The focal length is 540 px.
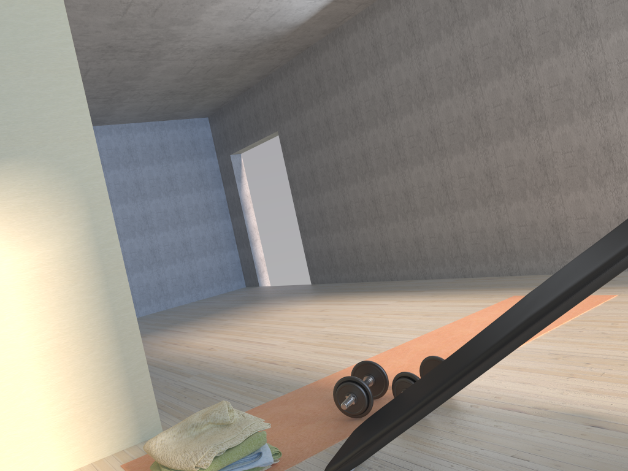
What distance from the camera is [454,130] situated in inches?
190

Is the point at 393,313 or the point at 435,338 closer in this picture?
the point at 435,338

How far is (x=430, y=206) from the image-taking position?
17.1 ft

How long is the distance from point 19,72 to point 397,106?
365cm

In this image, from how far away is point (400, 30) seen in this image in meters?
5.09

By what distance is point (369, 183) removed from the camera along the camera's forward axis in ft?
19.2

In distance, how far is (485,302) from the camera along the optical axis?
12.6 feet

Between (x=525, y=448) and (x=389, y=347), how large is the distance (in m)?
1.54

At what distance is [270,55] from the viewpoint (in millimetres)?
6220

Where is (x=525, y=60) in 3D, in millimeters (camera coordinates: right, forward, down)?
(1616, 4148, -1336)

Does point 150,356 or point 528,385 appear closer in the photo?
point 528,385

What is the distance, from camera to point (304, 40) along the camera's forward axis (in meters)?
5.97

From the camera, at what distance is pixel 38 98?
2.41m

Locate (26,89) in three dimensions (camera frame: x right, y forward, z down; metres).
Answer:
(-1.26, 2.38, -0.64)

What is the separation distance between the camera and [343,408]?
2.13 metres

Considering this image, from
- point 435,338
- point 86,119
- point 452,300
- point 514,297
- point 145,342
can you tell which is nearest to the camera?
point 86,119

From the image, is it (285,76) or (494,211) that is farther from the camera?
(285,76)

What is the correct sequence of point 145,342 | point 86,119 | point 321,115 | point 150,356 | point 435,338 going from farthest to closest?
point 321,115, point 145,342, point 150,356, point 435,338, point 86,119

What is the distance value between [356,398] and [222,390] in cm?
114

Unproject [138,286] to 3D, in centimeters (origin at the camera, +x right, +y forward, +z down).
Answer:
(-251, 776, 72)

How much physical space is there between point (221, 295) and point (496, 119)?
5162 mm

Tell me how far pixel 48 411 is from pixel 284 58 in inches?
200

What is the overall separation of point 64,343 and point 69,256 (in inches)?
15.0
